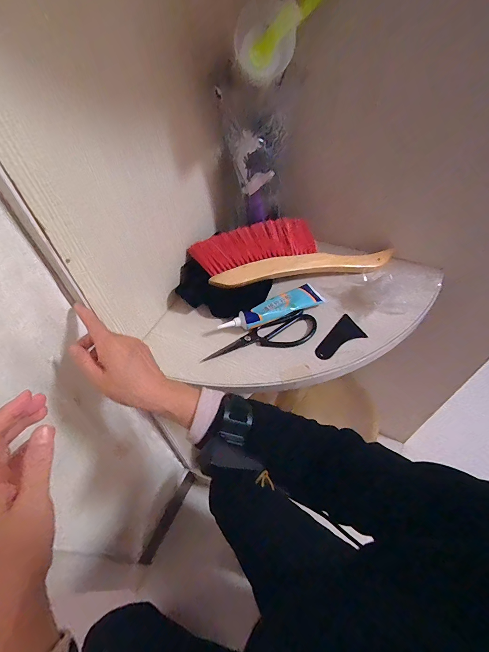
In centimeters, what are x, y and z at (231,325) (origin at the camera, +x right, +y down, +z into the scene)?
(-2.0, -0.1, 48.7)

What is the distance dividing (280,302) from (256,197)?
19.3 centimetres

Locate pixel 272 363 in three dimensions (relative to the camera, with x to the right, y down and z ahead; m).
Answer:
(0.042, 0.056, 0.464)

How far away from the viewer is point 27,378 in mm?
358

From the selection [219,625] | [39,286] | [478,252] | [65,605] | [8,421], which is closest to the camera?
[8,421]

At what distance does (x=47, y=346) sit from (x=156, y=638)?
50.8 cm

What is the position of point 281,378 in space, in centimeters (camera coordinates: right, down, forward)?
(5.4, 7.7, 44.8)

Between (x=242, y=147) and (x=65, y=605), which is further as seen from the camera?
(x=65, y=605)

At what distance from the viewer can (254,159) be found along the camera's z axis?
0.487m

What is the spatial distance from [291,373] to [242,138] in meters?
0.363

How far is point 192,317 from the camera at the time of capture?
53.5cm

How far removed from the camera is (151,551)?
0.839 meters

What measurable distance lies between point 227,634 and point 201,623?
2.87 inches

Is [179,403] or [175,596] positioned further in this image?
[175,596]

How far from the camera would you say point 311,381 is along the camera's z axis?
447 mm

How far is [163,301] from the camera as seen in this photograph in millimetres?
528

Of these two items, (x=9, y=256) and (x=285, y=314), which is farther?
(x=285, y=314)

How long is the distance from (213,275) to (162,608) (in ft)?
2.958

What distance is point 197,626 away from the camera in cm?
81.4

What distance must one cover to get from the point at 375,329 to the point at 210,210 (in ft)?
1.176

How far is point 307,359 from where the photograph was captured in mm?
465

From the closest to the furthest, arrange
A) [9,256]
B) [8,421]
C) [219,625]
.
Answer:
[8,421], [9,256], [219,625]

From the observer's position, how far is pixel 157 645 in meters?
0.489
